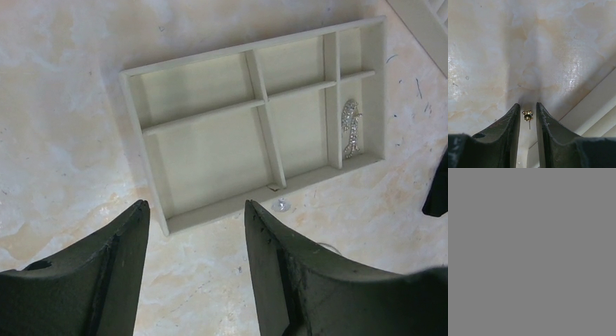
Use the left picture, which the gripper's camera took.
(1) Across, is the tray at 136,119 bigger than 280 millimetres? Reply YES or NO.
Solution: NO
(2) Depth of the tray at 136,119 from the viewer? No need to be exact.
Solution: 22 centimetres
